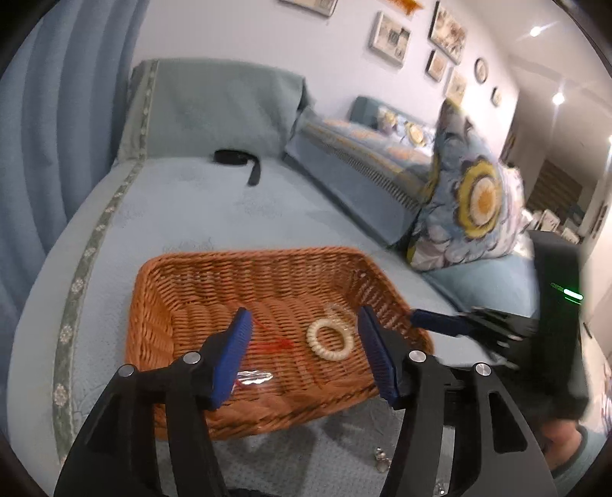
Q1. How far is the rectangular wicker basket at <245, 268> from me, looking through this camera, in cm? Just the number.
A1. 26.8

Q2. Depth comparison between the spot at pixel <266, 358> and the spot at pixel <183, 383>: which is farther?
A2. spot at pixel <266, 358>

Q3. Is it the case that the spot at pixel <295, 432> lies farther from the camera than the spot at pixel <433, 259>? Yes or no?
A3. no

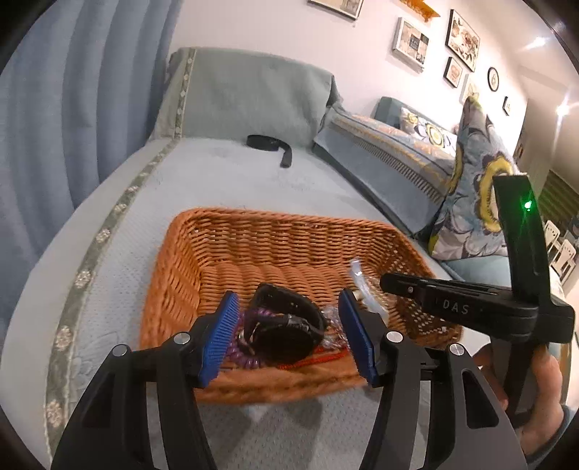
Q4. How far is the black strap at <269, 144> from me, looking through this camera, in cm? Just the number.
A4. 83.5

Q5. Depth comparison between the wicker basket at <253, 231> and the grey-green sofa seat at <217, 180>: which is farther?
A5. grey-green sofa seat

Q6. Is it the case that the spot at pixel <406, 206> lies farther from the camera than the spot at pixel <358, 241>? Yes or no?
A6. yes

